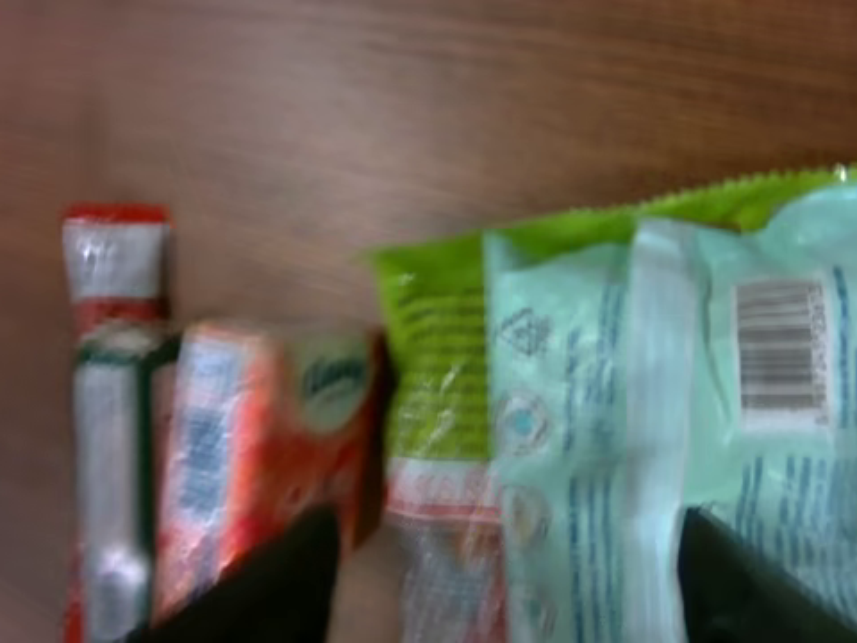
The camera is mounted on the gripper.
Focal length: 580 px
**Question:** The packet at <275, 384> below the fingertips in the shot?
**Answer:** No

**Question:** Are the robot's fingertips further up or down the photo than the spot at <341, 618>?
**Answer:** Up

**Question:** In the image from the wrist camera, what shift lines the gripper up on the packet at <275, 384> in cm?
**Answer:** Left 5.3 centimeters / up 0.3 centimeters

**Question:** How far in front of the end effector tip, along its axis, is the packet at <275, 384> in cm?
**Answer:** About 4.2 centimeters

